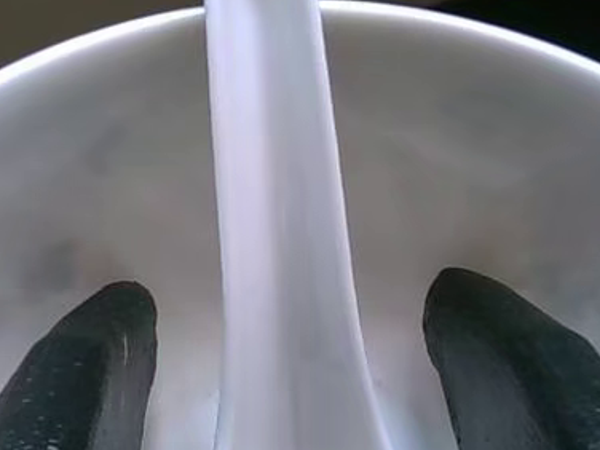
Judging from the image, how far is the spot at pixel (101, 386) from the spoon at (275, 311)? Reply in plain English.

About 31 millimetres, straight-line.

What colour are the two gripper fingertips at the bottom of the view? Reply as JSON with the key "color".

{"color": "black"}

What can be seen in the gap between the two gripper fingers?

A long, pale handle that widens toward the bottom, like a spoon's, is between the fingers.

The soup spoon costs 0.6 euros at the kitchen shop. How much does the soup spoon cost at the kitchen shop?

The soup spoon costs 0.6 euros.

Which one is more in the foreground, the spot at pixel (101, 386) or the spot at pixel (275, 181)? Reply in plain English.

Pretty sure it's the spot at pixel (101, 386).

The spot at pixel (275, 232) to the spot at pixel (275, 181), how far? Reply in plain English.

It comes to 7 millimetres.

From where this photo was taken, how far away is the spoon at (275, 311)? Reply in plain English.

I'd estimate 95 millimetres.

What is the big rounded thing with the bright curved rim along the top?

It looks like a pale bowl or a similar round container.

